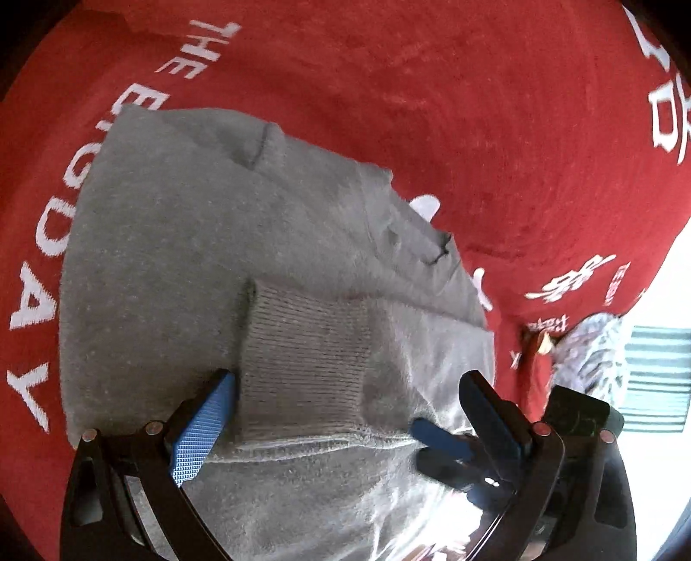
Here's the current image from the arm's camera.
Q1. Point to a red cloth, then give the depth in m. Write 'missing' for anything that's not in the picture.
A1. (475, 108), 0.130 metres

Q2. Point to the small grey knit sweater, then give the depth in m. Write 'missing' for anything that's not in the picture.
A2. (181, 258), 0.102 metres

